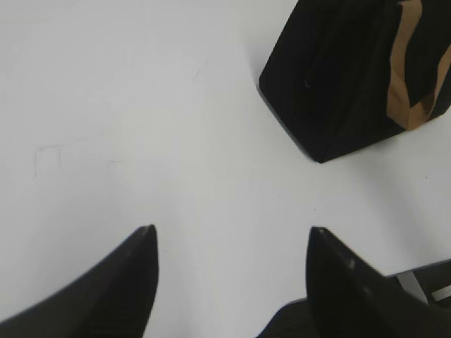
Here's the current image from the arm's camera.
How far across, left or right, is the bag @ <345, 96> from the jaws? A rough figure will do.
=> Right by 12 cm.
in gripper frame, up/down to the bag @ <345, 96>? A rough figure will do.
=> Up by 1 cm.
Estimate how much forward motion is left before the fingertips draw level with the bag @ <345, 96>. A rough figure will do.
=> 25 cm.
